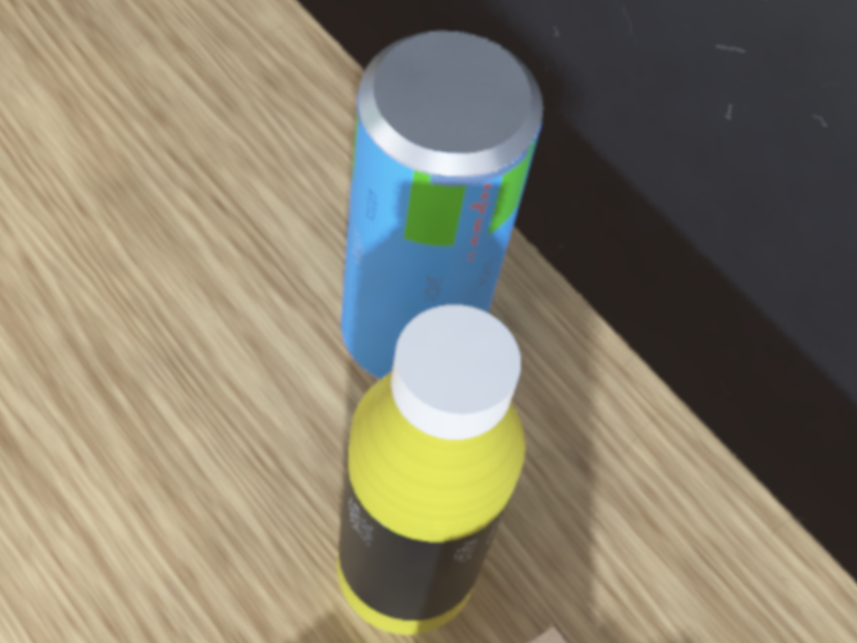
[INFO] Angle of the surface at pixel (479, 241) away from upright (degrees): 0
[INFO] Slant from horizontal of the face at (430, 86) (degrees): 0
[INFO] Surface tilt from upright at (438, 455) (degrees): 20
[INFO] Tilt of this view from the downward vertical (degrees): 32
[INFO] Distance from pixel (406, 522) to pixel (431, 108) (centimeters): 11.6
